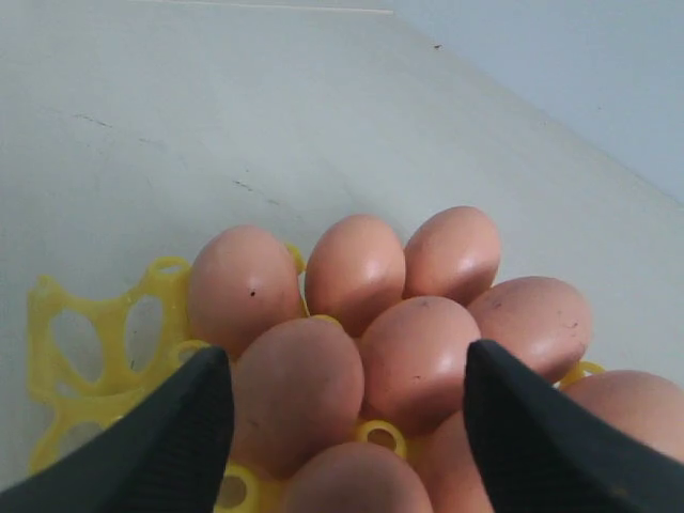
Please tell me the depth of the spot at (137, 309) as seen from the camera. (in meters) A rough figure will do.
0.25 m

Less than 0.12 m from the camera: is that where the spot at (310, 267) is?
No

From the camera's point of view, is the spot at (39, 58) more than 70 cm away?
No

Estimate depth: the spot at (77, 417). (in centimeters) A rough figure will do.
18 cm

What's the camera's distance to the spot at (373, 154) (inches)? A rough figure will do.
16 in

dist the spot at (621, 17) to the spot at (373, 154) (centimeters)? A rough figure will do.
25 cm

